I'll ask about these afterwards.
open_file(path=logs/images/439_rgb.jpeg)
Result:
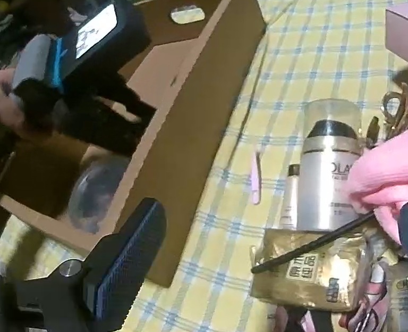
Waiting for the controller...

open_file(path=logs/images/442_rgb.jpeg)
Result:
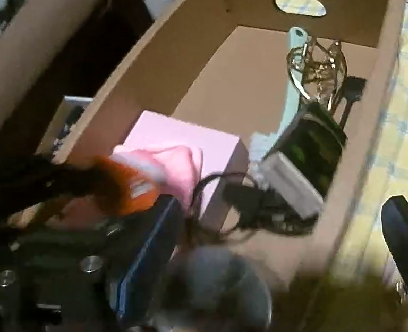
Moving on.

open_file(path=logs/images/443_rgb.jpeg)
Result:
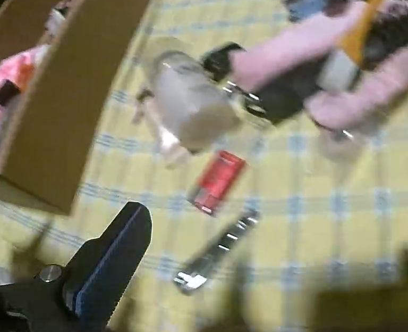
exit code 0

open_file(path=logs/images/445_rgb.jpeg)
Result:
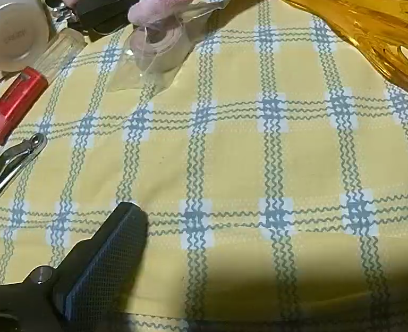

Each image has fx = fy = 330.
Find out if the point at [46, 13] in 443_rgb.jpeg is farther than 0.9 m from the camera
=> no
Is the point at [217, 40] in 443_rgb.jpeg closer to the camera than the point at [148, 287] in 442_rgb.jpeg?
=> no
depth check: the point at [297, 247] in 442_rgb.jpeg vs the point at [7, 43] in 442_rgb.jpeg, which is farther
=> the point at [7, 43] in 442_rgb.jpeg
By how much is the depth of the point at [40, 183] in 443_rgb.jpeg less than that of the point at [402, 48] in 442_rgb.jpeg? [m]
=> 0.055 m
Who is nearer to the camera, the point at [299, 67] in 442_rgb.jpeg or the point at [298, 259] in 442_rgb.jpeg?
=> the point at [298, 259] in 442_rgb.jpeg
